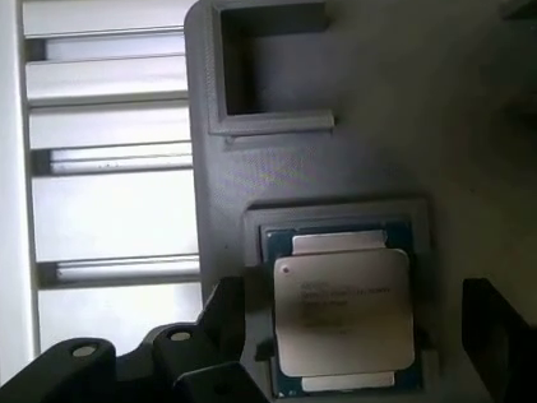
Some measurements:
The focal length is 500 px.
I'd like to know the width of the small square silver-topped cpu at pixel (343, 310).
Approximately 4.1 cm.
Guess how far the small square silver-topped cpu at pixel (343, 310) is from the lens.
Approximately 15.0 cm.
